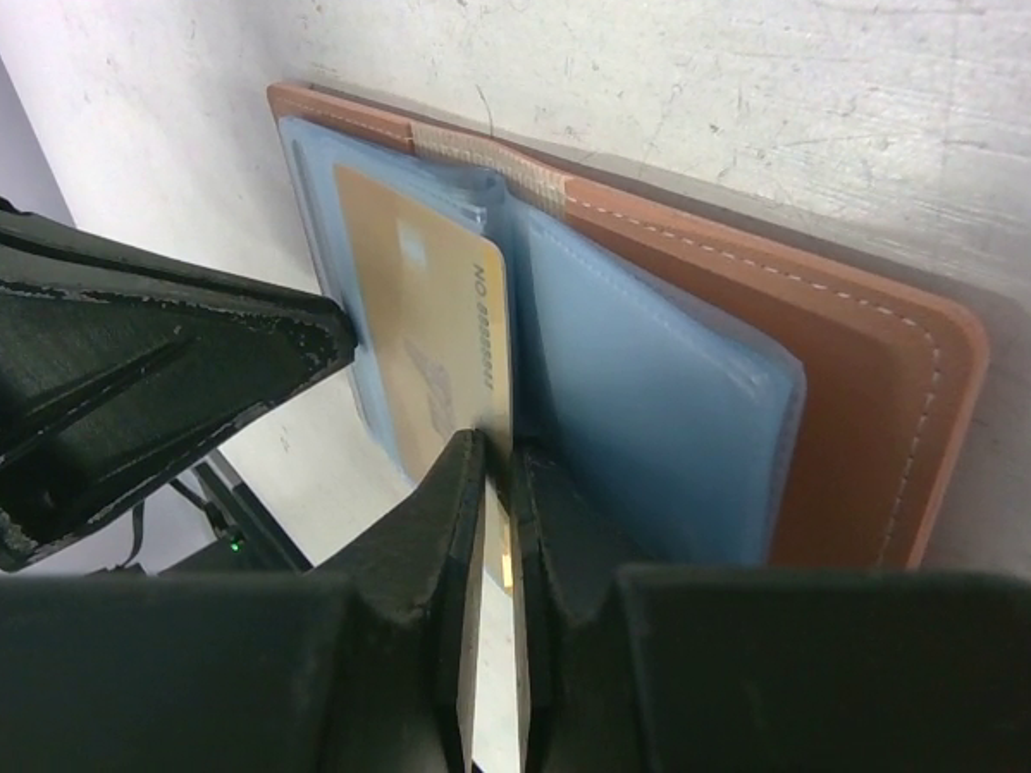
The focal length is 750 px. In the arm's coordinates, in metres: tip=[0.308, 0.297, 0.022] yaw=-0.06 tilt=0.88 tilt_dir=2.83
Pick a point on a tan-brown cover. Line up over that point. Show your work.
Tan-brown cover: pixel (890, 346)
Where the gripper would land: (542, 422)
Offset right in the picture ≈ 0.060 m
Offset up in the picture ≈ 0.059 m
Picture right, in the arm's axes = (cos(yaw), sin(yaw)) = (cos(-0.06), sin(-0.06)) = (0.998, -0.060)
Picture up, in the arm's axes = (-sin(yaw), cos(yaw)) = (0.060, 0.998)
Move = offset right × picture right + offset up × picture up = 0.060 × (0.998, -0.060) + 0.059 × (0.060, 0.998) = (0.063, 0.055) m
Target = tip + move = (0.308, 0.297) + (0.063, 0.055) = (0.371, 0.352) m
Length of the move = √(0.063² + 0.055²) = 0.084 m
Lined up already (within 0.02 m)? 0.084 ≥ 0.02, so no
